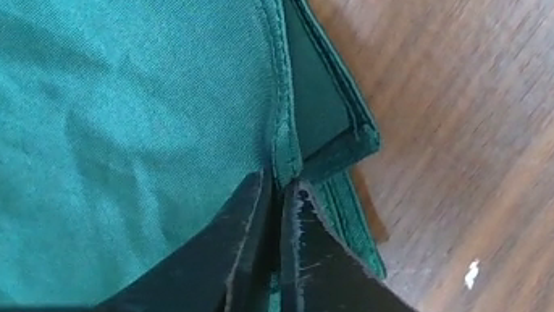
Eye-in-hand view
### Compute the lateral displacement of the cloth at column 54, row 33 from the center of the fingertips. I need it in centimeters. Number only. Use signs: + is right.
-6.5

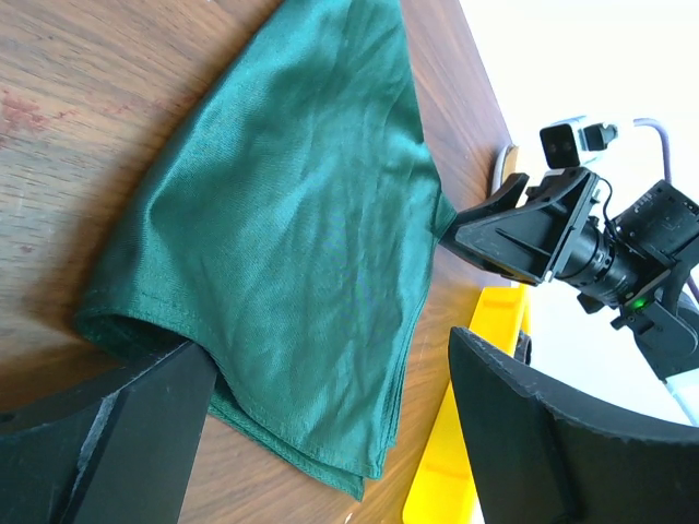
### Compute the lateral displacement of the cloth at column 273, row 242 from the center of the fingertips. I need it in centimeters. Number only. Count right as positive.
-3.0

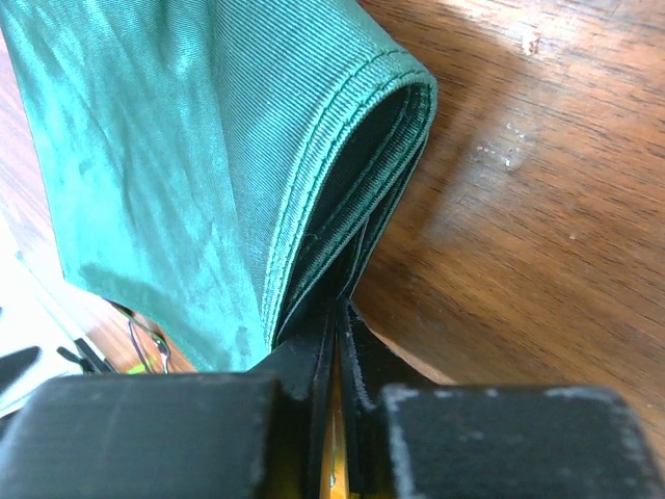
### Compute the lateral displacement of the cloth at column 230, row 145 from the center of the fingertips. I need it in centimeters. Number only. Count right as positive.
-3.3

